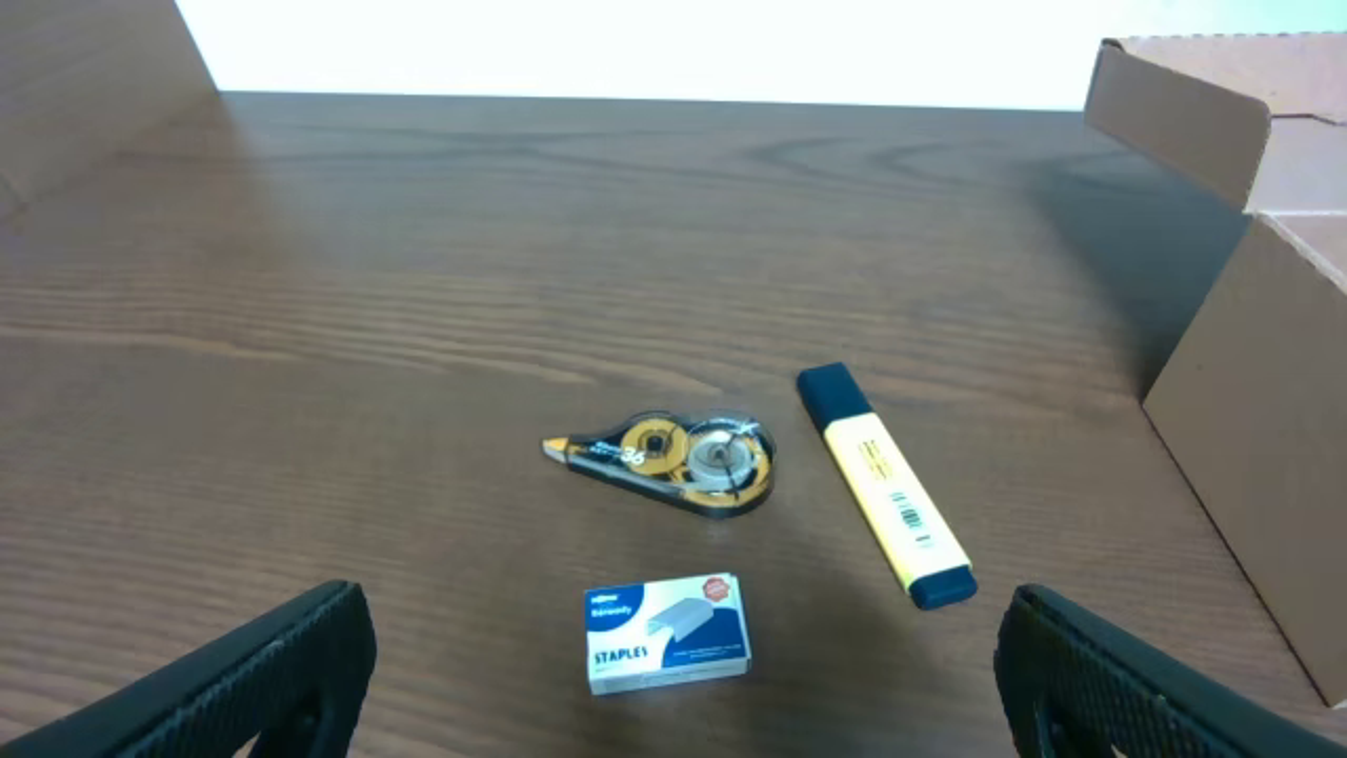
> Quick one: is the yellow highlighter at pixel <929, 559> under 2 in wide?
yes
